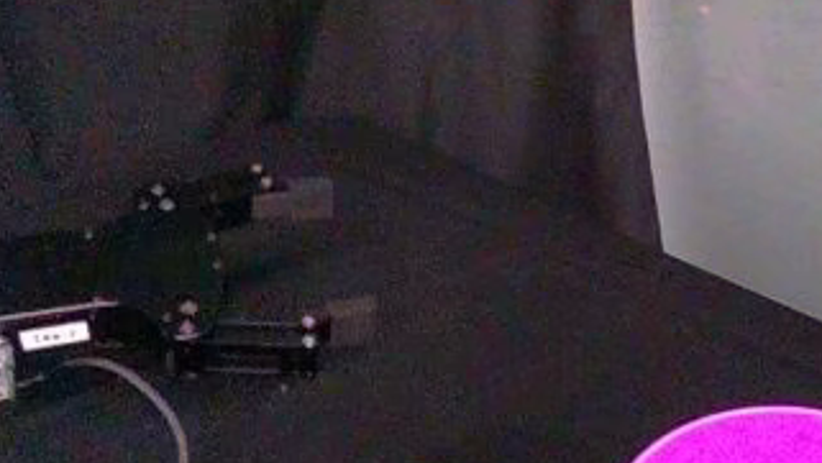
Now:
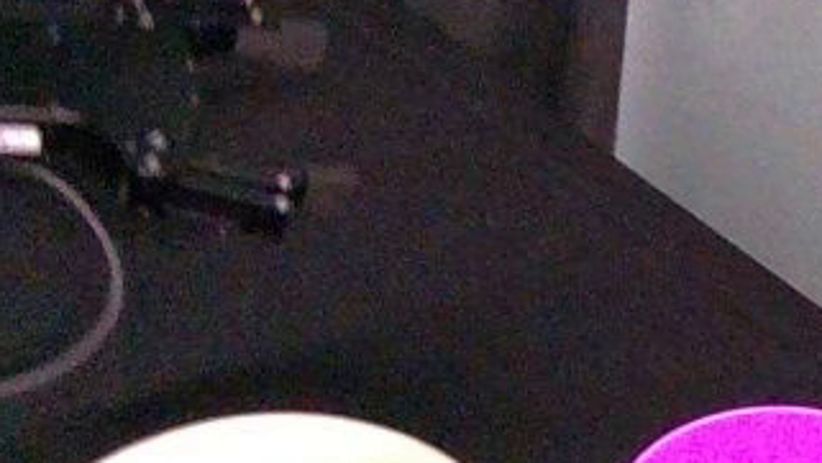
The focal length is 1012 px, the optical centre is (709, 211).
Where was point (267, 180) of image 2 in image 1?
[295, 323]
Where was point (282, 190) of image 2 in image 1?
[308, 329]
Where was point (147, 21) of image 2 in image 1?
[167, 206]
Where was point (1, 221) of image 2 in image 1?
[82, 418]
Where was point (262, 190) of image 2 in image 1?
[292, 333]
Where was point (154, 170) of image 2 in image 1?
[188, 334]
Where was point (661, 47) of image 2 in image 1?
[684, 135]
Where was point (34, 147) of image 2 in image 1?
[84, 335]
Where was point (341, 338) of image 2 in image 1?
[402, 461]
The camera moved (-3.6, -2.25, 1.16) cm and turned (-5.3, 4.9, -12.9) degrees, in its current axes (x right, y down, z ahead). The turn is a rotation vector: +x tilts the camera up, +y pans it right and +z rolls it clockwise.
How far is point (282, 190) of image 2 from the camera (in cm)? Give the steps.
Match in image 1: (308, 329)
Lens distortion: small
Without the rotation = (308, 329) rotated by (5.3, -4.9, 12.9) degrees = (199, 133)
Disparity in x = 199 − 282 = -83 px
Pixels from centre = 199 − 709 = -510 px
Depth = (focal length × move right − pixels from centre × move ahead) ÷ disparity = (1012 × (-3.6) − (-510) × 1.16) ÷ (-83) = (-3643.2 − (-591.6)) ÷ (-83) = -3051.6 ÷ (-83) = 36.8 cm
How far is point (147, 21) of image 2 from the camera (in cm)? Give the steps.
Match in image 1: (167, 206)
Lens distortion: small
Without the rotation = (167, 206) rotated by (5.3, -4.9, 12.9) degrees = (71, -29)
Disparity in x = 71 − 147 = -76 px
Pixels from centre = 71 − 709 = -638 px
Depth = (focal length × move right − pixels from centre × move ahead) ÷ disparity = (1012 × (-3.6) − (-638) × 1.16) ÷ (-76) = (-3643.2 − (-740.08)) ÷ (-76) = -2903.12 ÷ (-76) = 38.2 cm
